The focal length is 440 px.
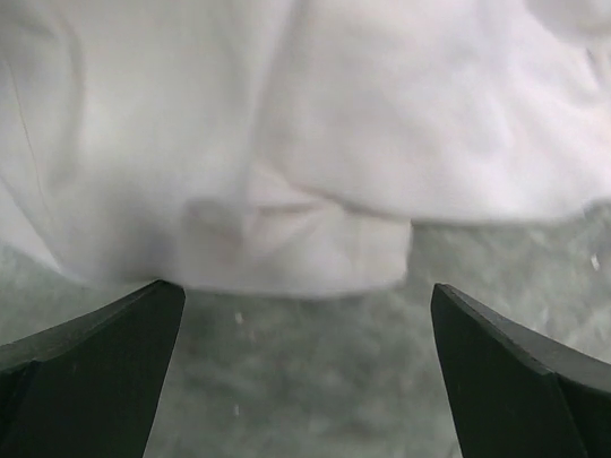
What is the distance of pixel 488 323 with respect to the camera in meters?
0.102

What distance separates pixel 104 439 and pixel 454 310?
9.3cm

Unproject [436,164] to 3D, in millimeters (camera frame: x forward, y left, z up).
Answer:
(212, -63, 31)

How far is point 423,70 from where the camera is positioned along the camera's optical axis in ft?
0.668

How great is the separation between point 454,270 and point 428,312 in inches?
1.00

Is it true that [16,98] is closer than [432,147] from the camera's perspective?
Yes

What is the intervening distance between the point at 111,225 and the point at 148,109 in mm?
47

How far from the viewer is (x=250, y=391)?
0.202 meters

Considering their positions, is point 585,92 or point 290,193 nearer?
point 290,193

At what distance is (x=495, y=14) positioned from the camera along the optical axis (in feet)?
0.688

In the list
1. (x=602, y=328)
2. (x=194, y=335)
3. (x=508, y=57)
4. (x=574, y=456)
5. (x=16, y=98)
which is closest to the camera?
(x=574, y=456)

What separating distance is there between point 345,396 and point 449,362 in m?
0.102

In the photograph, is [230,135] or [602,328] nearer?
[230,135]

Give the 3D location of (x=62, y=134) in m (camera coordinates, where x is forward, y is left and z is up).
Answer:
(0.166, 0.089, 0.035)

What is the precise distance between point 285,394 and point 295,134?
4.72 inches

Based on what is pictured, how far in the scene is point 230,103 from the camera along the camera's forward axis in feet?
0.595

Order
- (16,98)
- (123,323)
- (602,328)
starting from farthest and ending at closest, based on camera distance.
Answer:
(602,328), (16,98), (123,323)

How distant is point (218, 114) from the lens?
0.592 ft

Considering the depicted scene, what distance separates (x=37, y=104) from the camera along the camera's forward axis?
0.533 feet

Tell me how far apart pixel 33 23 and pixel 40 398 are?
139 millimetres

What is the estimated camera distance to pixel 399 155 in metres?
0.206

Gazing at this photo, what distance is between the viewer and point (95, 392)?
96 mm

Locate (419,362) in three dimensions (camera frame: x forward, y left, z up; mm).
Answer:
(227, -59, -70)
